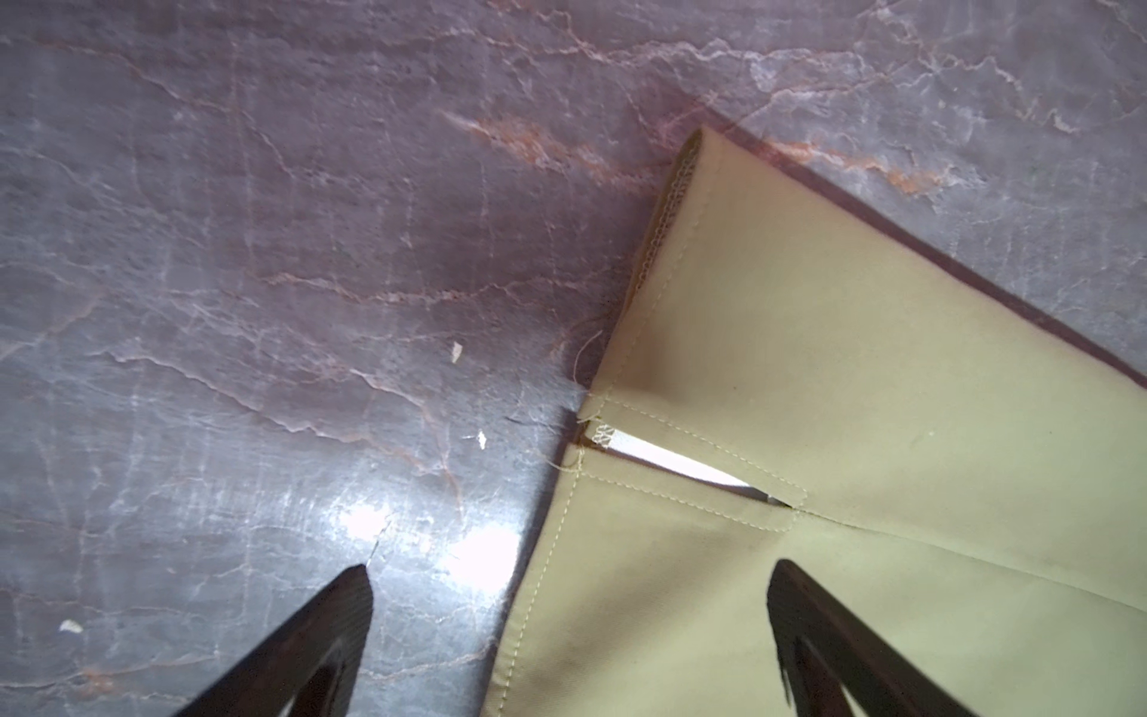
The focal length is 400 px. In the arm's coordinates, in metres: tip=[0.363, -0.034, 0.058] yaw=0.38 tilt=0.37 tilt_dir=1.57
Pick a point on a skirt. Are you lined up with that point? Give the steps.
Skirt: pixel (838, 372)
Spot straight below the gripper: (546, 495)
Error right in the image ≈ 0.094 m
Error up in the image ≈ 0.040 m
Image right, in the arm's axes = (cos(yaw), sin(yaw)) = (cos(0.38), sin(0.38)) = (0.929, 0.371)
Image up, in the arm's axes = (-sin(yaw), cos(yaw)) = (-0.371, 0.929)
Move = error right × image right + error up × image up = 0.094 × (0.929, 0.371) + 0.040 × (-0.371, 0.929) = (0.072, 0.072) m
New position = tip + move = (0.363, -0.034) + (0.072, 0.072) = (0.435, 0.038) m
Length of the move = √(0.072² + 0.072²) = 0.102 m
Lined up (within 0.02 m)? 0.102 ≥ 0.02, so no
